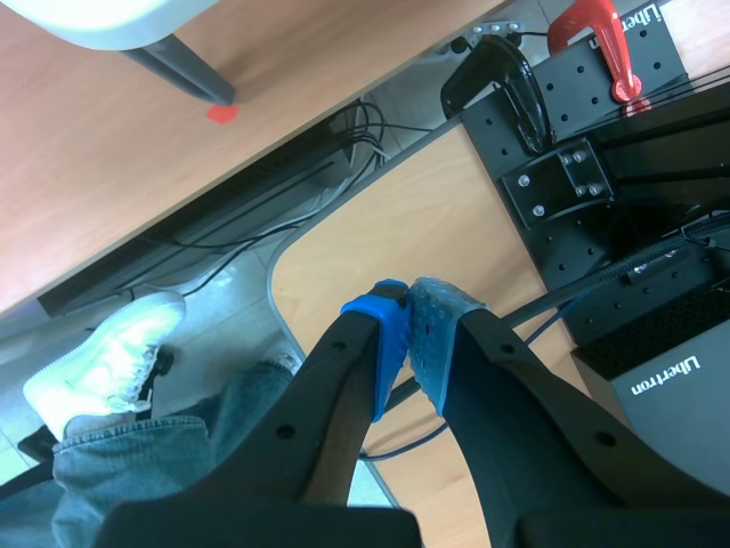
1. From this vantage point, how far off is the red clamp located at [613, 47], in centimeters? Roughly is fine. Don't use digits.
Thirty-seven centimetres.
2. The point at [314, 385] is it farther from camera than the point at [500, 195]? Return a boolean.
False
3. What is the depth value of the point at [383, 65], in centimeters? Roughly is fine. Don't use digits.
Forty-one centimetres.
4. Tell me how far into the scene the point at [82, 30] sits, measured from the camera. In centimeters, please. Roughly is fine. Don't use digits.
Twenty centimetres.
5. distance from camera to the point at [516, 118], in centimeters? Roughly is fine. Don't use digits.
Thirty-nine centimetres.
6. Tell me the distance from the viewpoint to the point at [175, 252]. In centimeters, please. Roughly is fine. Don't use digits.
Sixty-five centimetres.
